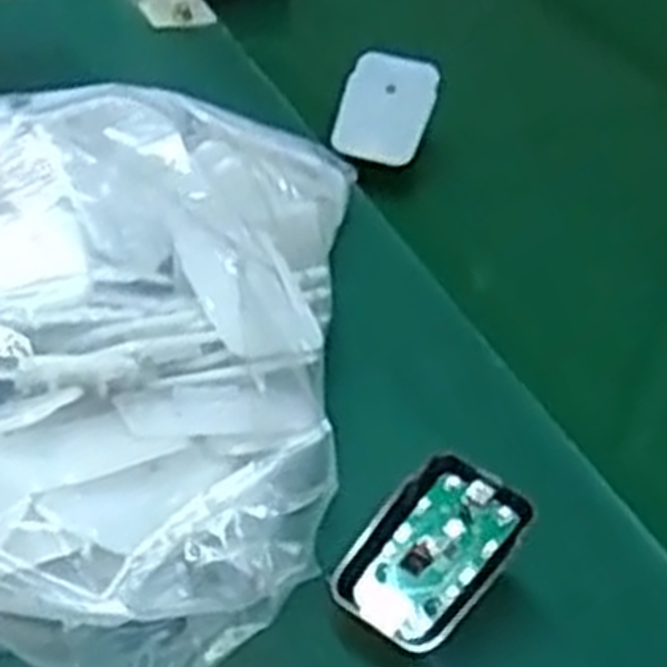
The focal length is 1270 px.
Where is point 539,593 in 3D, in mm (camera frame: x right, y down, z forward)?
(75, 94, 461)

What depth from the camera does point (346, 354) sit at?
58.5cm

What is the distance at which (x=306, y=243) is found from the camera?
1.768 ft

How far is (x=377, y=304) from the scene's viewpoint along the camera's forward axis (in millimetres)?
591

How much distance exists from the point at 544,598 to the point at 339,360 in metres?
0.167

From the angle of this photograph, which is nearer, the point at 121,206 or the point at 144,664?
the point at 144,664

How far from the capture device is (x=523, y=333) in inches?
48.69

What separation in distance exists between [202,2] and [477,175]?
0.509 m

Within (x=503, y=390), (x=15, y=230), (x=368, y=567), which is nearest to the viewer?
(x=368, y=567)

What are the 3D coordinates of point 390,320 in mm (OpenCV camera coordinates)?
(26, -6, 588)

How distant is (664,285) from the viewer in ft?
3.871

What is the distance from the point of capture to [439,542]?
43.6 centimetres

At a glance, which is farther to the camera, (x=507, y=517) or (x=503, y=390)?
(x=503, y=390)

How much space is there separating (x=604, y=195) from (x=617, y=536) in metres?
0.743

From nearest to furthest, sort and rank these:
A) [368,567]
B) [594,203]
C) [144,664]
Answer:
[144,664] → [368,567] → [594,203]

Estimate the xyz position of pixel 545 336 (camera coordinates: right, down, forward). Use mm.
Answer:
(203, 4, 1230)

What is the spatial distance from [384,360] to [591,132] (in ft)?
2.148

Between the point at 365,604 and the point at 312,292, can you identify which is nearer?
the point at 365,604

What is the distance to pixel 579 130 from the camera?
1.177 m

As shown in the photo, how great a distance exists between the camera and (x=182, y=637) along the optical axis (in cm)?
39.3

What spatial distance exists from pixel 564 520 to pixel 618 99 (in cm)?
73.4

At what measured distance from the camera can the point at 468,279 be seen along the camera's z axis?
1.259 meters

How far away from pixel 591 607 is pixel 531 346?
0.788 meters
